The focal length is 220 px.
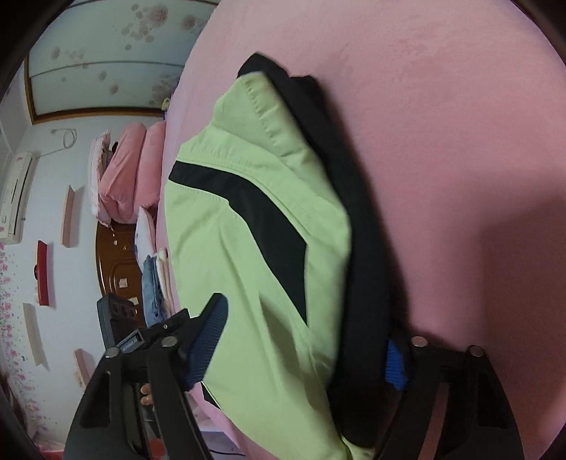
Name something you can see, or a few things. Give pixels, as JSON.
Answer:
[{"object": "wooden headboard", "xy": [117, 262]}]

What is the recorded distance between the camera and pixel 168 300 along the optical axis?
0.859 meters

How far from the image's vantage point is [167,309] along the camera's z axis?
2.786 ft
